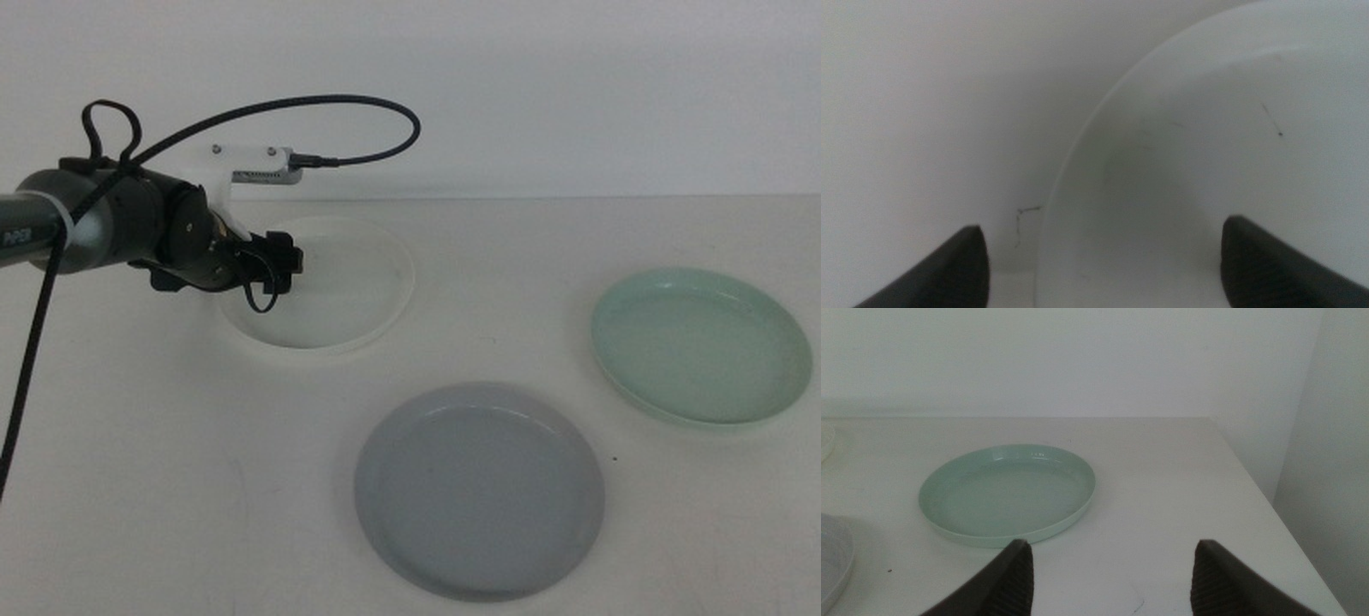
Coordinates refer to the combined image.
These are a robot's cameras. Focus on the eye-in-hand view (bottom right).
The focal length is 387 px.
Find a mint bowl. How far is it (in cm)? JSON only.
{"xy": [1007, 494], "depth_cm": 44.5}
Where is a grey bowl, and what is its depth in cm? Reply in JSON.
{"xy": [834, 556], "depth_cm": 35.2}
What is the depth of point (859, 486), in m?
0.456
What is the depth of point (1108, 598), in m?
0.315
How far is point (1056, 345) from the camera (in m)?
0.589
